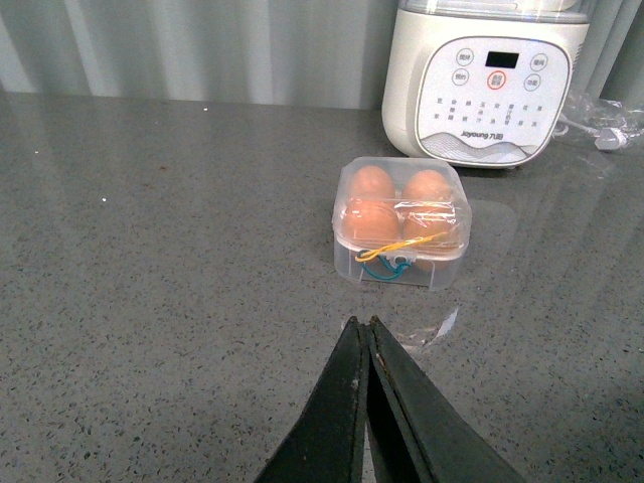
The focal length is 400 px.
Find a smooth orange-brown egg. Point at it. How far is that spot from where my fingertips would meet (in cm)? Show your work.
Where the fingertips would meet: pixel (357, 332), depth ≈ 10.2 cm
Smooth orange-brown egg: pixel (369, 221), depth ≈ 28.4 cm
Ahead = object depth - fingertip depth = 28.4 - 10.2 = 18.2 cm
Right of the fingertips ≈ 2.5 cm
Down from the fingertips ≈ -3.9 cm
Total distance = √(ahead² + right² + down²) = √(18.2² + 2.5² + (-3.9)²) = 18.8 cm
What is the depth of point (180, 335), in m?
0.26
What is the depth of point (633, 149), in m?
0.58
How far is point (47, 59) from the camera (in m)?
0.69
